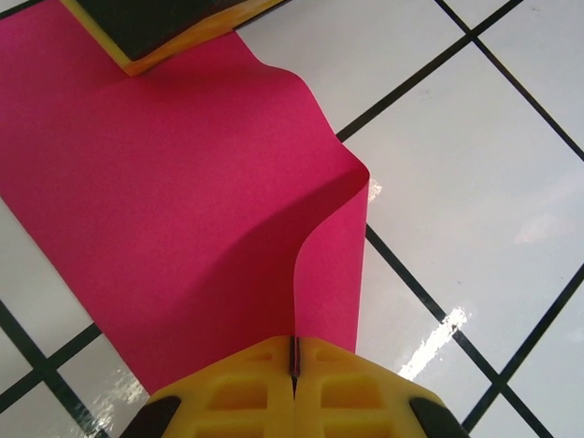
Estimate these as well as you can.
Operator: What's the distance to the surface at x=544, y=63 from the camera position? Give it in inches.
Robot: 6.6in
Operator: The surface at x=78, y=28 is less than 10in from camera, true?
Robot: yes
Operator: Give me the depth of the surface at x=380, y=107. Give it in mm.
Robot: 142mm
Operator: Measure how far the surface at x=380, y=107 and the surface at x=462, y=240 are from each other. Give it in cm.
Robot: 5.8cm
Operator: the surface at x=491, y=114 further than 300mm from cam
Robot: no
